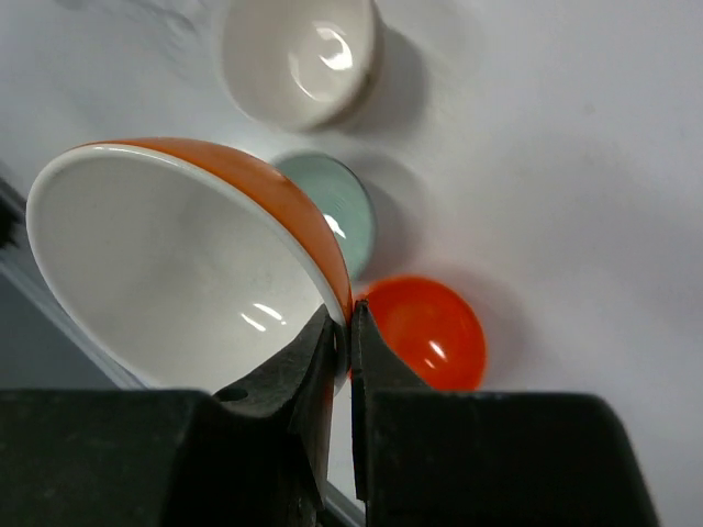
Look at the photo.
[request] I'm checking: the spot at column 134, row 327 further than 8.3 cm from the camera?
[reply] yes
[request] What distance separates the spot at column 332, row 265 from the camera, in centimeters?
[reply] 12.8 cm
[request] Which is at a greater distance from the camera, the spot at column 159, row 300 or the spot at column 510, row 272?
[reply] the spot at column 510, row 272
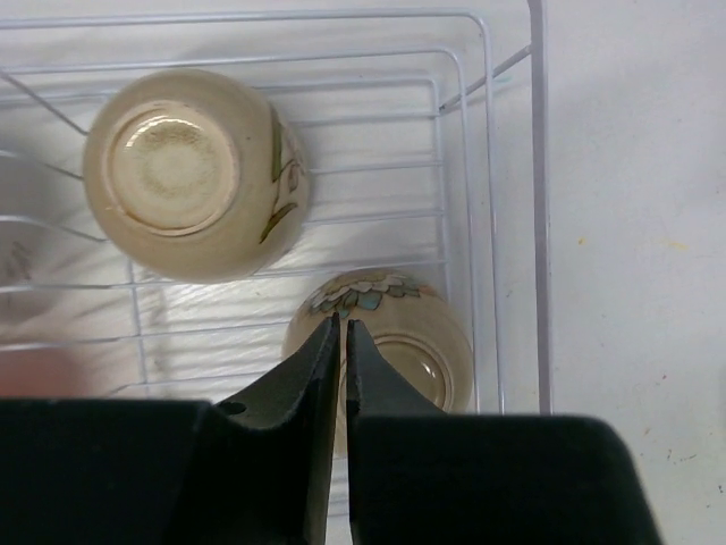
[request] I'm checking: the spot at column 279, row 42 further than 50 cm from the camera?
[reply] no
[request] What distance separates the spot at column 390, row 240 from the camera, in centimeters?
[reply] 29.1 cm
